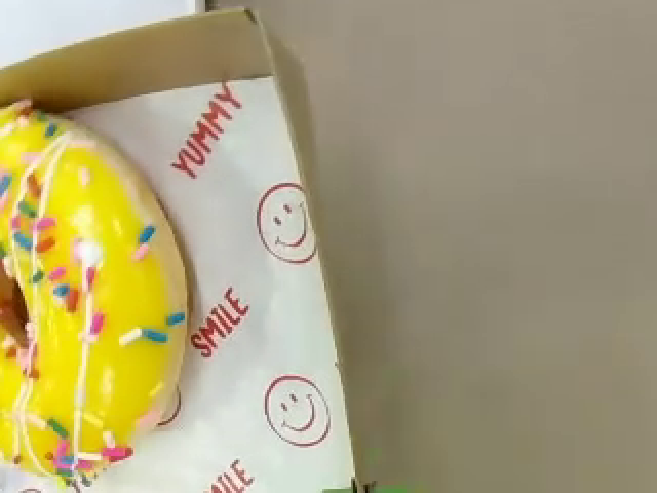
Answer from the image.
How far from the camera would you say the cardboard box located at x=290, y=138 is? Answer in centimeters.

15.3 centimeters.

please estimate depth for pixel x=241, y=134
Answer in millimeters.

158 millimeters.

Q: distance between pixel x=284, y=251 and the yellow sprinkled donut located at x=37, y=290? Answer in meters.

0.053 meters.

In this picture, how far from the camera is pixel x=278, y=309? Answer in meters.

0.161 meters.

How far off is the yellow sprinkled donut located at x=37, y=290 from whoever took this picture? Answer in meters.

0.147 meters.

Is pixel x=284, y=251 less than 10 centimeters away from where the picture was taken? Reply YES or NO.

NO.

